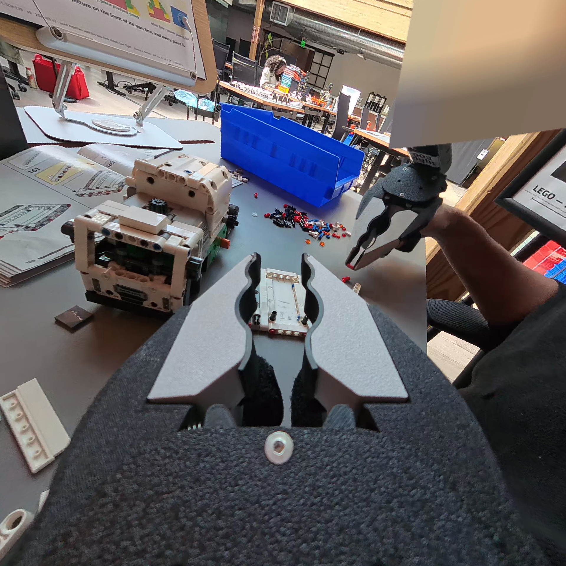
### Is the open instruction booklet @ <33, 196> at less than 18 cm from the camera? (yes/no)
No

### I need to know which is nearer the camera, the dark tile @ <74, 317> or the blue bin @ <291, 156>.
dark tile

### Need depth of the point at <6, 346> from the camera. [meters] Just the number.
0.150

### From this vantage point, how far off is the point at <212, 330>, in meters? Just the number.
0.084

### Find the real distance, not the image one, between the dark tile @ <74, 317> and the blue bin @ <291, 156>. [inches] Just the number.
17.1

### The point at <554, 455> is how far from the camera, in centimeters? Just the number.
18.6

